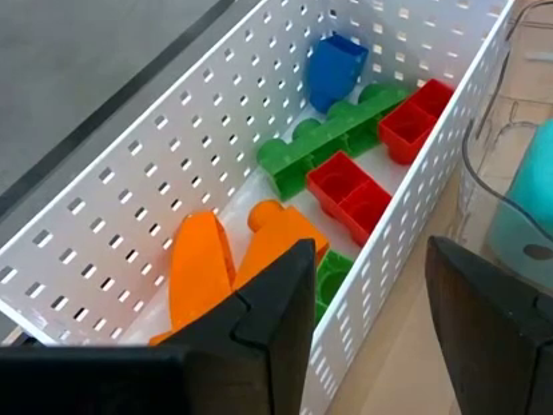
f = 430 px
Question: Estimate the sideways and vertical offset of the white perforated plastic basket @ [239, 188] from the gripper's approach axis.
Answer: Move the gripper 3.3 inches to the left and 2.6 inches down.

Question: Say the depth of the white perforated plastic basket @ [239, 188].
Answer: That's 13.1 inches.

